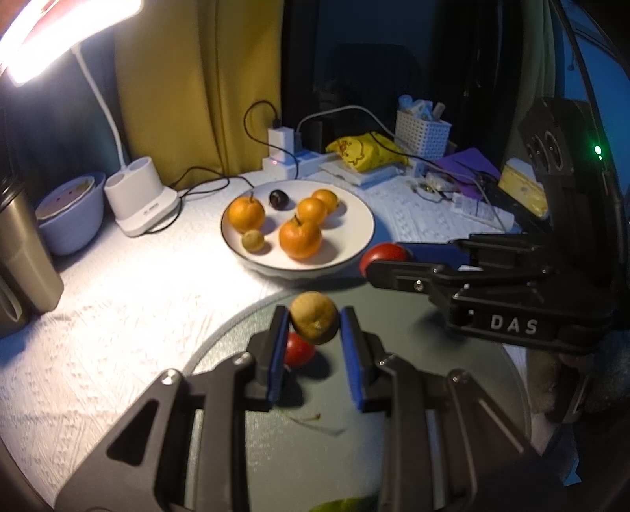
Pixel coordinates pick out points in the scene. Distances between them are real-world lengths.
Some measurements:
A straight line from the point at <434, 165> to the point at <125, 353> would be 490 mm long.
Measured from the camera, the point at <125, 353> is 156 mm away.
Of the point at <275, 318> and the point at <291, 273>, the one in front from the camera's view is the point at <275, 318>.
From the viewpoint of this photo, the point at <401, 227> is 314 mm away.
